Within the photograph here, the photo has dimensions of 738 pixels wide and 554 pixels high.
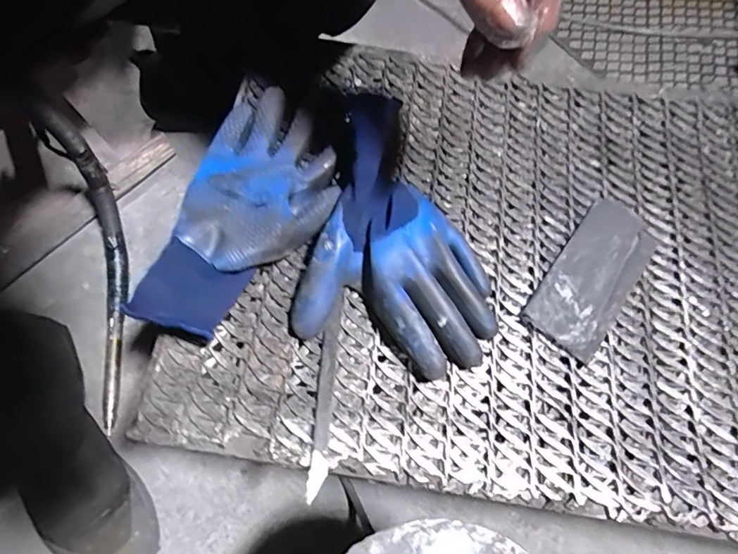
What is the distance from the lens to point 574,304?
378 millimetres

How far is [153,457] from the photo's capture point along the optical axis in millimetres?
524

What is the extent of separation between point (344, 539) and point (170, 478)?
19.1cm

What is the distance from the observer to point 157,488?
0.510 meters

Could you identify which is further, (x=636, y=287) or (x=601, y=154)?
(x=601, y=154)

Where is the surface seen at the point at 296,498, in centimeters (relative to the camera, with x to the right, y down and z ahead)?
(-7.6, 22.9, 51.0)

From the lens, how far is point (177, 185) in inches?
25.67

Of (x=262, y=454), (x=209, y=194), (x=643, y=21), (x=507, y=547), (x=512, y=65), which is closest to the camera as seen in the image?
(x=512, y=65)

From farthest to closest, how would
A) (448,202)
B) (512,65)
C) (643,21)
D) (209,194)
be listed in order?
(643,21) > (448,202) > (209,194) > (512,65)

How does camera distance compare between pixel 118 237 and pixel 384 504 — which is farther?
pixel 118 237

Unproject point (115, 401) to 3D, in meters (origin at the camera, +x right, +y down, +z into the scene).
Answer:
(-0.277, 0.136, 0.538)

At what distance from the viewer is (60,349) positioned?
0.416 meters

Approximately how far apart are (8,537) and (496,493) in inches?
19.29

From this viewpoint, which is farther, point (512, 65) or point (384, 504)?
point (384, 504)

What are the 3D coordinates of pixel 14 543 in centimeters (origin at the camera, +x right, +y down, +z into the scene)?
(-35.5, 26.7, 49.3)

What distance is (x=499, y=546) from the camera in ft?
0.926

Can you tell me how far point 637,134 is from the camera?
452 mm

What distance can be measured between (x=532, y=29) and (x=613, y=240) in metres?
0.223

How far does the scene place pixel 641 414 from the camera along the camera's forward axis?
0.358 metres

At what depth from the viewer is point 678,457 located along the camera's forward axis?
344mm

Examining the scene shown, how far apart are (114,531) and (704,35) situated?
1015mm

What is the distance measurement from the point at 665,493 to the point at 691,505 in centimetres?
1.8

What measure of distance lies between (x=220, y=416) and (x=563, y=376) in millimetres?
251
